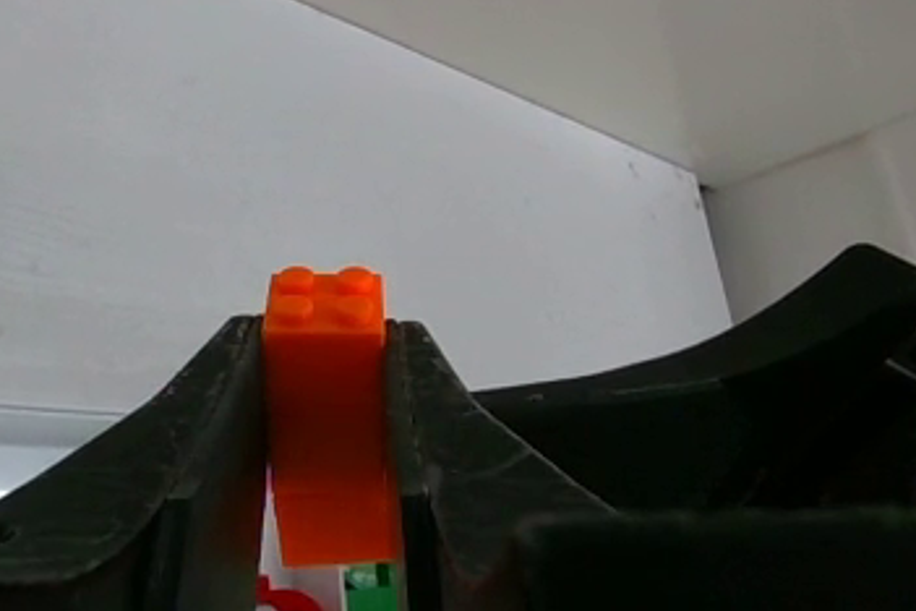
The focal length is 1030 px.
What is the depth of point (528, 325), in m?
0.662
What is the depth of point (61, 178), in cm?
45.5
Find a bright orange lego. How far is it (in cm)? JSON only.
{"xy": [322, 325], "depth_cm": 13.2}
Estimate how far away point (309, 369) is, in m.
0.133
